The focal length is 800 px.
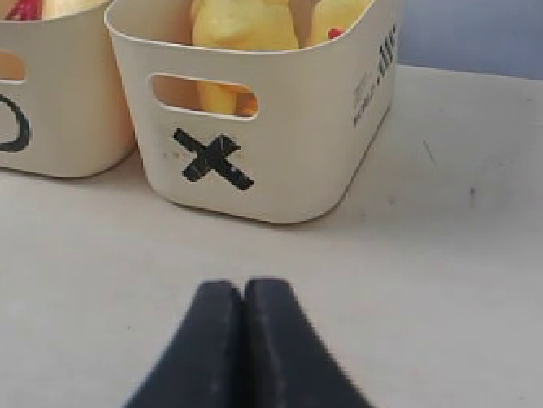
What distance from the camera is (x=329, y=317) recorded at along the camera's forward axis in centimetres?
50.1

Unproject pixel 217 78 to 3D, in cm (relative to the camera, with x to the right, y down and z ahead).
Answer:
(-3.4, -7.7, 49.0)

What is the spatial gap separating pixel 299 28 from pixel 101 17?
20.0cm

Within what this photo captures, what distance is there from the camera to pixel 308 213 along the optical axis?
565mm

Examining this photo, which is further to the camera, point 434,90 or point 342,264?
point 434,90

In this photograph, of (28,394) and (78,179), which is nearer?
(28,394)

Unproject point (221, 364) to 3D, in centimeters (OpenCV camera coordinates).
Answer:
(-0.6, 1.8, 9.3)

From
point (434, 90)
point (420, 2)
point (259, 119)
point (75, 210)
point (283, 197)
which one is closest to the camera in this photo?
point (259, 119)

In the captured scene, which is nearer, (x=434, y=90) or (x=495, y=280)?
(x=495, y=280)

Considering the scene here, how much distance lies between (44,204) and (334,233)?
0.223 meters

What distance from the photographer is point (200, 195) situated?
0.573 meters

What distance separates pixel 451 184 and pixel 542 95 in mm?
156

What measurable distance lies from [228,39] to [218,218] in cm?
13.0

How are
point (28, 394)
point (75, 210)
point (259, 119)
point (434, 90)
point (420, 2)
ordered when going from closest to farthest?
point (28, 394) < point (259, 119) < point (75, 210) < point (434, 90) < point (420, 2)

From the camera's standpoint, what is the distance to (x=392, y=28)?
2.020 feet

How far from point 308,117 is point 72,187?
0.719 ft

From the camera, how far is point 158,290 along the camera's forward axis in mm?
529

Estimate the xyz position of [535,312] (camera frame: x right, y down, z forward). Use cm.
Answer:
(15.7, 6.4, 49.6)

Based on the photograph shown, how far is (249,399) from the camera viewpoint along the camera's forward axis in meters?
0.098

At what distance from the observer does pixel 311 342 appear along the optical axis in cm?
9.8

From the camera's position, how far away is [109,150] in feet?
2.050

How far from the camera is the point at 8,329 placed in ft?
1.670

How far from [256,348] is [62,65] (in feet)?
1.629
